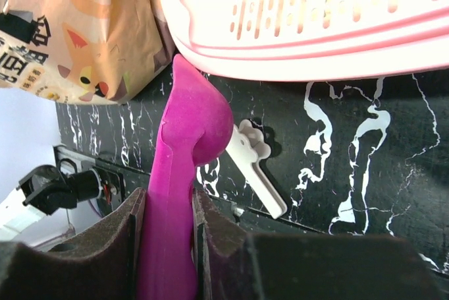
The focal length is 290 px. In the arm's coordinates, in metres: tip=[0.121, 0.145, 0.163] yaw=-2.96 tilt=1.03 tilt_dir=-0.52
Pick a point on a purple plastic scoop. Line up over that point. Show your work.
Purple plastic scoop: pixel (188, 132)
Where the gripper would land: (315, 149)
Gap right in the picture: about -0.013 m
Gap up in the picture: about 0.028 m
Picture right, in the arm's axes = (cos(yaw), sin(yaw)) = (cos(-2.96), sin(-2.96)) = (-0.984, -0.181)
Picture up, in the arm's axes = (-sin(yaw), cos(yaw)) = (0.181, -0.984)
Move = gap right * picture right + gap up * picture up = -0.013 * (-0.984, -0.181) + 0.028 * (0.181, -0.984) = (0.018, -0.025) m
New position = tip + move = (0.121, 0.145) + (0.018, -0.025) = (0.139, 0.120) m
Distance to move = sqrt(0.018^2 + (-0.025)^2) = 0.031 m
Lined up before moving (within 0.02 m)? 0.031 >= 0.02, so no
